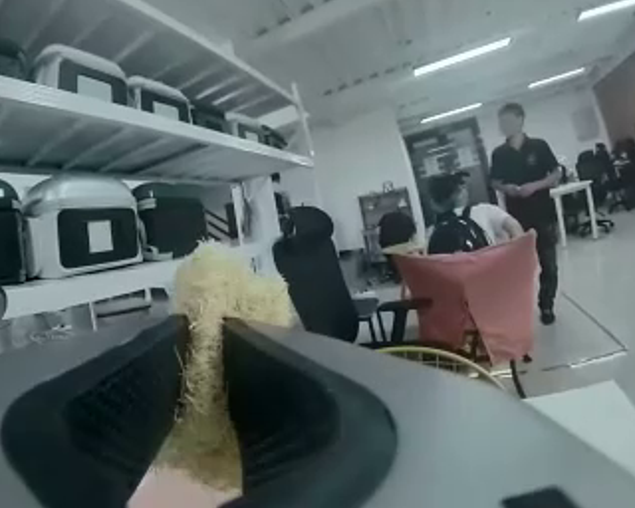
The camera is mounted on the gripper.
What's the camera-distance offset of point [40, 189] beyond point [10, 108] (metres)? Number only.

0.145

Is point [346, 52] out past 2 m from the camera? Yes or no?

Yes.

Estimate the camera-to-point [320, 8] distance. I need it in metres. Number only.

2.181

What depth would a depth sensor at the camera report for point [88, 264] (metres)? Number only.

0.589

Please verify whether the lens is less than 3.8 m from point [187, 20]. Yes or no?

Yes.

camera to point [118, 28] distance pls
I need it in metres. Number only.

0.681

